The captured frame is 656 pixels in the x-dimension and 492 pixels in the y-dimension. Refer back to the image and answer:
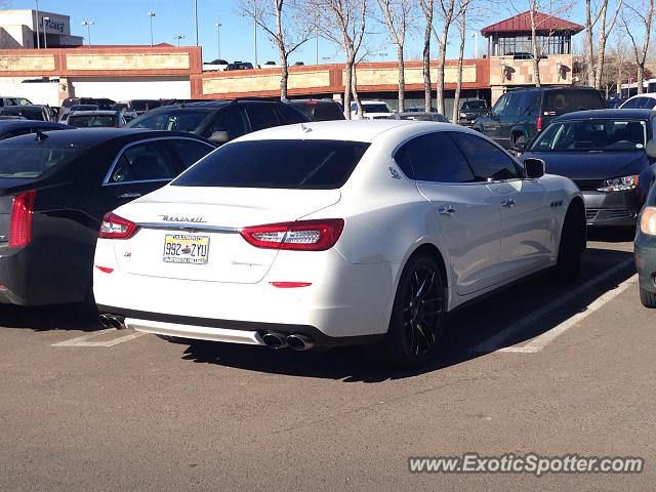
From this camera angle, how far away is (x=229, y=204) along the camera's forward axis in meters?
5.75

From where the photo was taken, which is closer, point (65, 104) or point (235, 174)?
point (235, 174)

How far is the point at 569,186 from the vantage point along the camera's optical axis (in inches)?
348

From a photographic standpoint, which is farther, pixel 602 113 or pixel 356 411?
pixel 602 113

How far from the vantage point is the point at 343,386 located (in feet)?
19.3

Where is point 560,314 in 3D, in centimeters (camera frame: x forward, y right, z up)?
(772, 196, -58)

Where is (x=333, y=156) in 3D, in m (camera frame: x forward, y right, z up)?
(6.39, 0.04, 0.63)

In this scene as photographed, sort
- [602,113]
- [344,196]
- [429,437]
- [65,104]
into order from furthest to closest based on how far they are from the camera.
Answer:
[65,104]
[602,113]
[344,196]
[429,437]

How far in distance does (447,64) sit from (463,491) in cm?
5799

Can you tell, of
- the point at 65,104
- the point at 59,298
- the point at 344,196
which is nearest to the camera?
the point at 344,196

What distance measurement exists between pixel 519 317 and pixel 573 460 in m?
3.13

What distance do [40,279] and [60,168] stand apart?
3.18 ft

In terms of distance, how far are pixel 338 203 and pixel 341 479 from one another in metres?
1.91

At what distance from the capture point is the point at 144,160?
828 centimetres

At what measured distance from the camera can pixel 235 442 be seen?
16.2ft

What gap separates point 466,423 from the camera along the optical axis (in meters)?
5.15

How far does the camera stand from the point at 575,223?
8891 millimetres

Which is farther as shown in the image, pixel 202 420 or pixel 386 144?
pixel 386 144

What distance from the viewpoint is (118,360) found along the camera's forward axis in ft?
21.7

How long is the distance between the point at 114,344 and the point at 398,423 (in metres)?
2.77

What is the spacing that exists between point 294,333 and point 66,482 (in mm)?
1590

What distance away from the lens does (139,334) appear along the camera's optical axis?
7348 millimetres

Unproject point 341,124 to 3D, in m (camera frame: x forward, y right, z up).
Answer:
(7.11, 0.11, 0.94)
